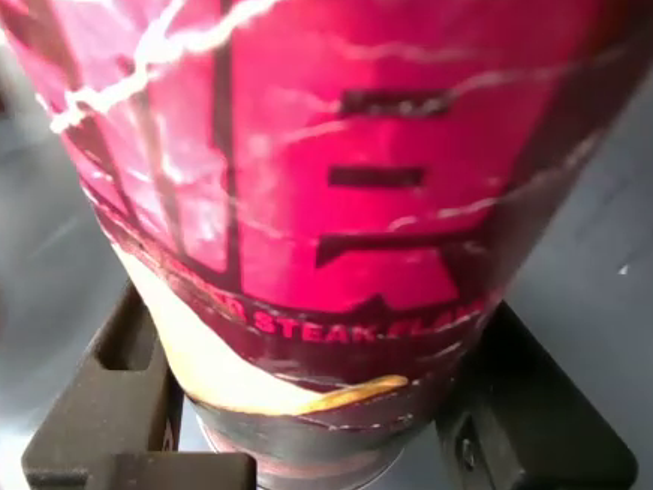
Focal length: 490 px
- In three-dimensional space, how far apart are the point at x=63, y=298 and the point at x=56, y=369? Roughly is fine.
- 39 millimetres
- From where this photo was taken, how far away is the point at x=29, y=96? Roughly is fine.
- 327 millimetres
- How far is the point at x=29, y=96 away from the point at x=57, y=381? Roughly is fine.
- 223 millimetres
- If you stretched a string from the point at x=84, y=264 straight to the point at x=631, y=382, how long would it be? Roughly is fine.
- 274 millimetres
